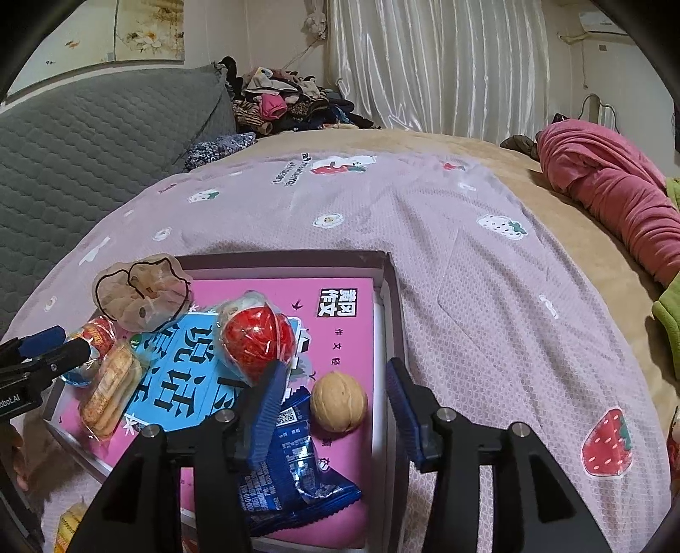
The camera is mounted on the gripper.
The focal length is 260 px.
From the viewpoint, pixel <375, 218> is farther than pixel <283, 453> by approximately 20 cm.
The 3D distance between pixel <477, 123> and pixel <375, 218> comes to 243 cm.
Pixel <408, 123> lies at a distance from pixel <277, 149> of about 157 cm.
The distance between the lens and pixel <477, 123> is 176 cm.
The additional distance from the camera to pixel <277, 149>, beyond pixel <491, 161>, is 18 cm.
